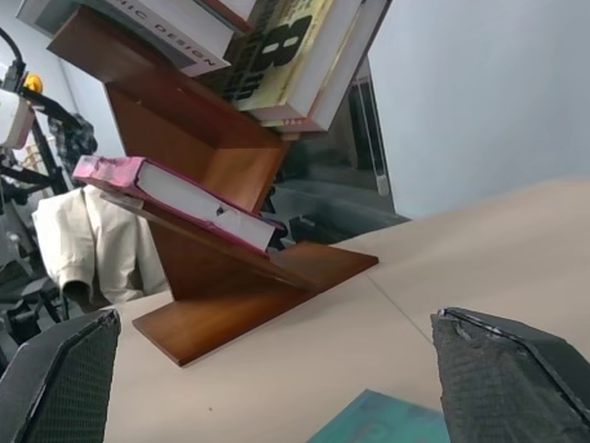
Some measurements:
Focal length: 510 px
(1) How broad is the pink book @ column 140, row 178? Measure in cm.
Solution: I'd say 3.3 cm.
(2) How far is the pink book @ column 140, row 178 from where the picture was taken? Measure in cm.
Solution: About 44.9 cm from the camera.
